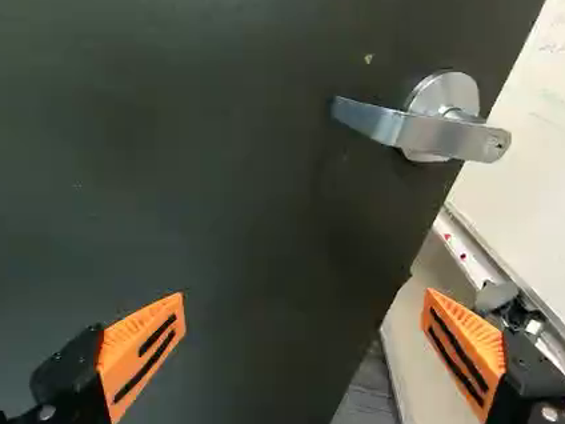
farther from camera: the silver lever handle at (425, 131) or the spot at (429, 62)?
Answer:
The spot at (429, 62)
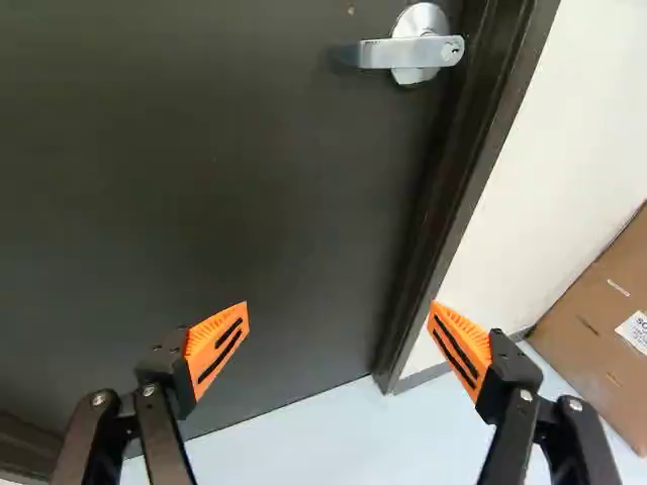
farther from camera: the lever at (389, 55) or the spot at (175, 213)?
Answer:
The spot at (175, 213)
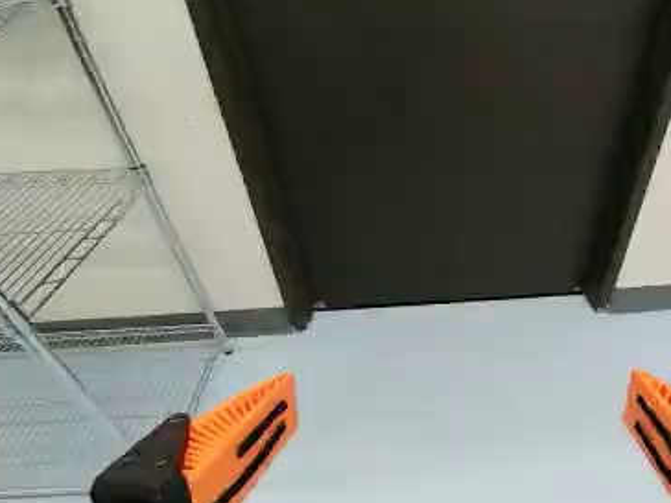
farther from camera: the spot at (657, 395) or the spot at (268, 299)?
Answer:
The spot at (268, 299)
